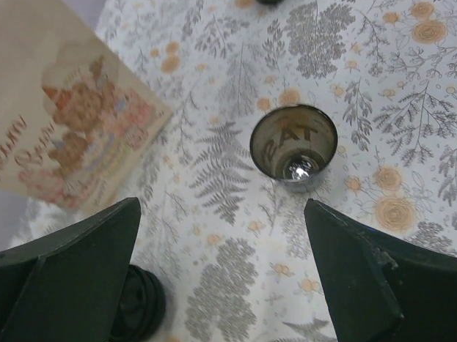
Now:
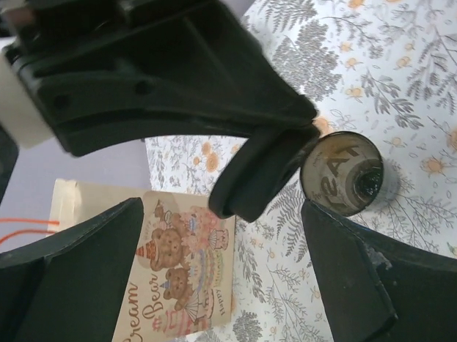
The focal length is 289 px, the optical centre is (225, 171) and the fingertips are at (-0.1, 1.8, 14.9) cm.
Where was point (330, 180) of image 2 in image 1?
[274, 146]
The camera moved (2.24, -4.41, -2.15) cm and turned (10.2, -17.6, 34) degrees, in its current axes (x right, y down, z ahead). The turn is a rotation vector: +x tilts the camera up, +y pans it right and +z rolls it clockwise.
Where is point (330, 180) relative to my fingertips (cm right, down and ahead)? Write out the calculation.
Same point in image 1: (274, 146)
Lens distortion: small
Without the rotation = (274, 146) rotated by (-10.2, 17.6, -34) degrees = (357, 142)
Parallax in y = 142 - 180 = -38 px
Pixels from centre = 142 - 171 = -29 px
Depth = (focal length × move down - pixels from centre × move ahead) / parallax = (289 × (-4.41) - (-29) × (-2.15)) / (-38) = (-1274.49 - 62.35) / (-38) = -1336.84 / (-38) = 35.2 cm
Right of the camera = (x - centre x) × depth / focal length = (330 - 225) × 35.2 / 289 = 12.8 cm
Down from the camera = (y - centre y) × depth / focal length = (180 - 171) × 35.2 / 289 = 1.1 cm
Offset = (right, down, depth) - fingertips = (12.8, 1.1, 35.2) - (-0.1, 1.8, 14.9) = (12.9, -0.7, 20.3) cm
Between the fingers? no
